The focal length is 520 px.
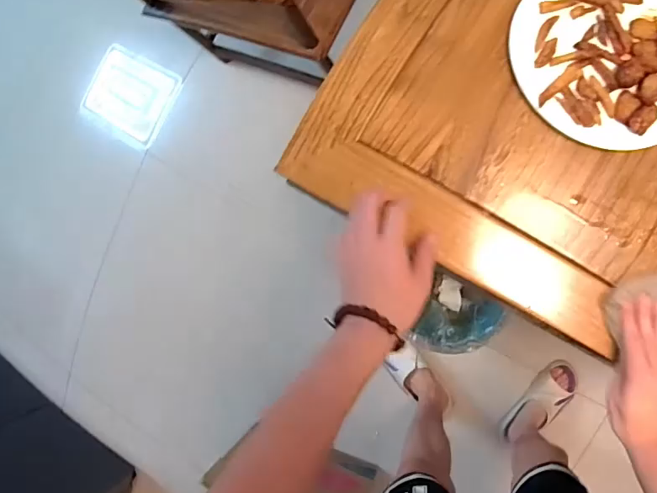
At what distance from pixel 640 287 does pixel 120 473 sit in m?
1.76

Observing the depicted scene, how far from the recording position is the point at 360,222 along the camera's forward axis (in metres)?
0.54

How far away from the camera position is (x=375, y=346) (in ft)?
1.49

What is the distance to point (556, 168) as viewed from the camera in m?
0.55

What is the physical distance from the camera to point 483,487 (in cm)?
141.2

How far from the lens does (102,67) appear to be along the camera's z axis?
4189mm

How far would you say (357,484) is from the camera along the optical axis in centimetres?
118.6

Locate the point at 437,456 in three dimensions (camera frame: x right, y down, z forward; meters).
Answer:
(0.215, 0.444, 1.018)

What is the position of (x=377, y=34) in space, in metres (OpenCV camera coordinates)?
(0.045, -0.256, 0.591)

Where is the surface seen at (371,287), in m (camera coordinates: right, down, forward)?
(0.041, 0.040, 0.499)

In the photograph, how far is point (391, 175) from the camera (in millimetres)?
581

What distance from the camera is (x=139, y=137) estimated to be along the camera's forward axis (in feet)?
12.04

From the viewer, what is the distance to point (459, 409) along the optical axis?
4.473ft
